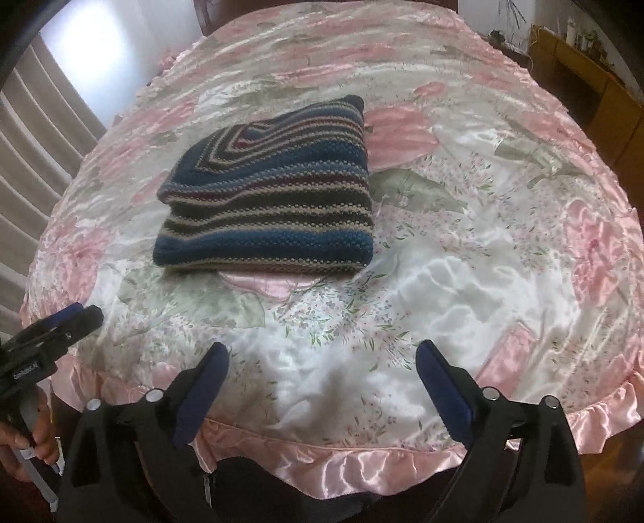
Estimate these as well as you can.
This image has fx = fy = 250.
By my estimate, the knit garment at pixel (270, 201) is 0.23 m from the camera.
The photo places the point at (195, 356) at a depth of 0.22 m.
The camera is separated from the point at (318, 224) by 0.22 m.
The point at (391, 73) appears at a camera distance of 0.41 m.
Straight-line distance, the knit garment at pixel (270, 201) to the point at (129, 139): 0.68 m.
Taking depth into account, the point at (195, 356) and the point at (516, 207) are 0.41 m apart.
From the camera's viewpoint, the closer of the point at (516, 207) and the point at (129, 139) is the point at (516, 207).
